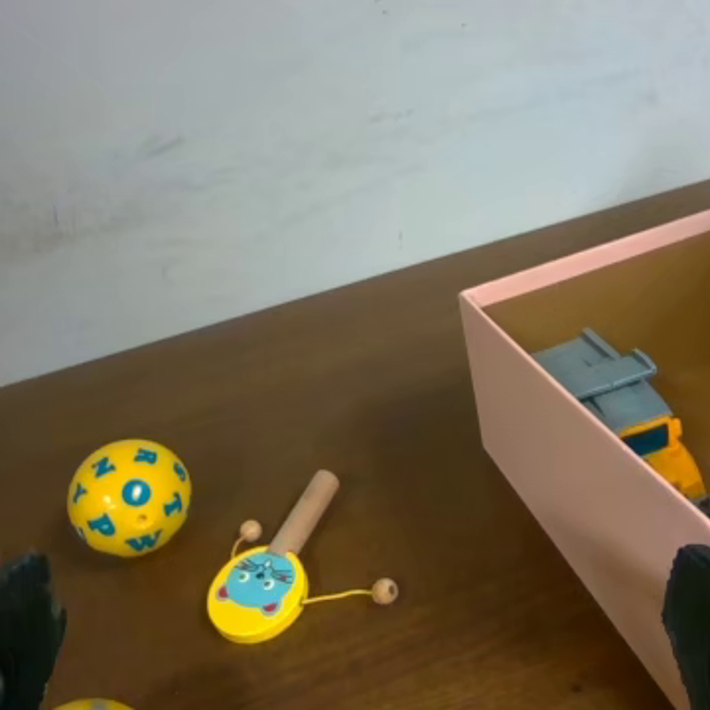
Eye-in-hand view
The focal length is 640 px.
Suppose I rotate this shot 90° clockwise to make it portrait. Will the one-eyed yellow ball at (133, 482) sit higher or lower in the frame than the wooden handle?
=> higher
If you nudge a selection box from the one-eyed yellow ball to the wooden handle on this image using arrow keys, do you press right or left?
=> right
